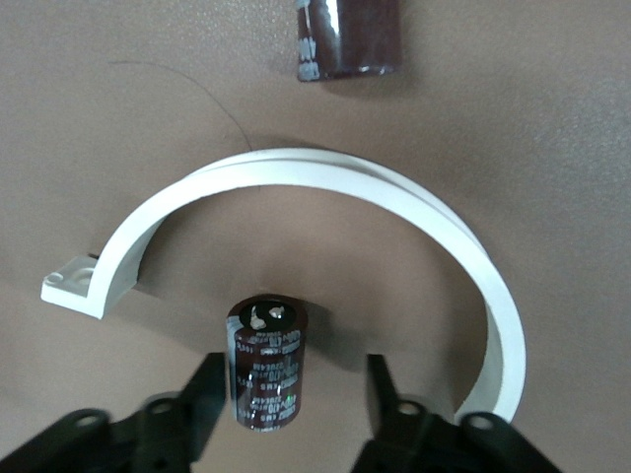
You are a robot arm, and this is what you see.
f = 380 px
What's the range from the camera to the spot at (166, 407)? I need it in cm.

I'd say 11.4 centimeters.

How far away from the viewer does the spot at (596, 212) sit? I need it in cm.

About 12.6 centimeters from the camera.

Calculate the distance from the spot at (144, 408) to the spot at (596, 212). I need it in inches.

Straight line: 6.2 inches.

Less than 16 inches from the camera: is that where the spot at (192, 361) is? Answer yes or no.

yes

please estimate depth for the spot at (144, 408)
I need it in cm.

Roughly 11.5 centimeters.

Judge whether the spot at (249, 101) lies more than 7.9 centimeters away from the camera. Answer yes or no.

yes

